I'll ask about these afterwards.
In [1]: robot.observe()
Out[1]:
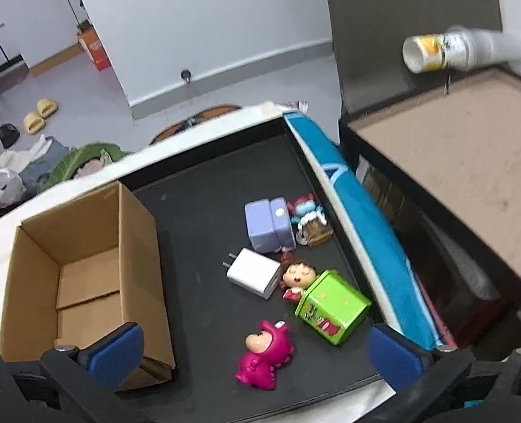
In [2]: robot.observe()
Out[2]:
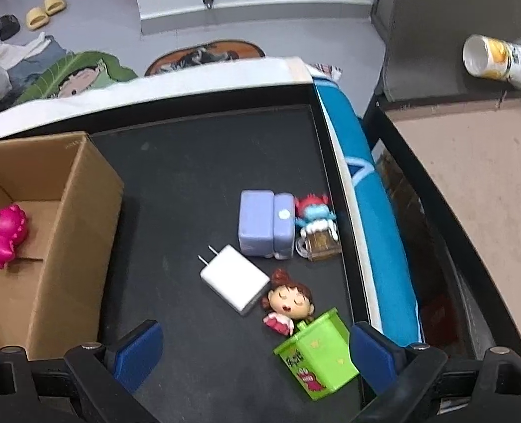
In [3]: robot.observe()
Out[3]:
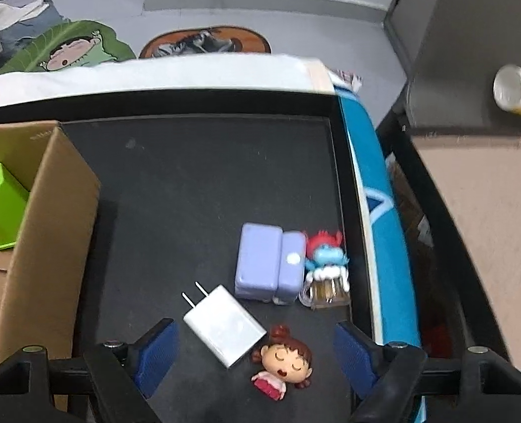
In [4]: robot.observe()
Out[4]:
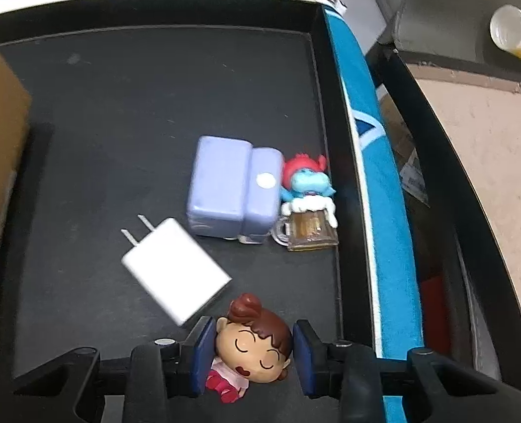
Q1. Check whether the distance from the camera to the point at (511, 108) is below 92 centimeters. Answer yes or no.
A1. yes

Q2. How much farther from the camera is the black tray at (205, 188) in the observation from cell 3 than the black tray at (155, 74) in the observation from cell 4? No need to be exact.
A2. 6 centimeters

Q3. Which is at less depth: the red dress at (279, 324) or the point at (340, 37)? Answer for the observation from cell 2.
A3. the red dress at (279, 324)

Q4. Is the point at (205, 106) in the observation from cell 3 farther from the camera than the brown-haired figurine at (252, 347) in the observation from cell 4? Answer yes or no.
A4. yes

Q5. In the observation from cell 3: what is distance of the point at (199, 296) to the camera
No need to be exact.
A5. 27 centimeters

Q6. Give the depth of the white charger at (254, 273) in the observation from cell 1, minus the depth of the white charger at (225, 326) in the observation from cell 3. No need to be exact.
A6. 14 centimeters

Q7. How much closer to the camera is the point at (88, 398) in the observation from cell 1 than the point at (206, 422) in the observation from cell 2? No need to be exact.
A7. 20 centimeters

